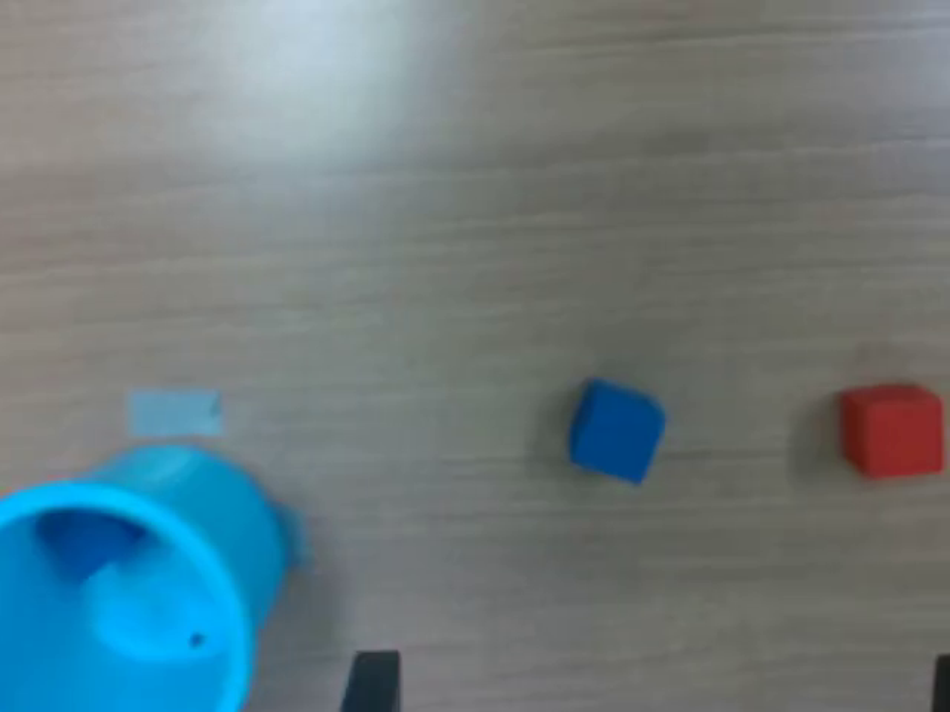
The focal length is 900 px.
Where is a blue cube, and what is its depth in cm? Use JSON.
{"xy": [618, 426], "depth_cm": 30.3}
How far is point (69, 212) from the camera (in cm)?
32.3
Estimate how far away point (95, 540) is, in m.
0.325
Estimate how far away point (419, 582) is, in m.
0.344
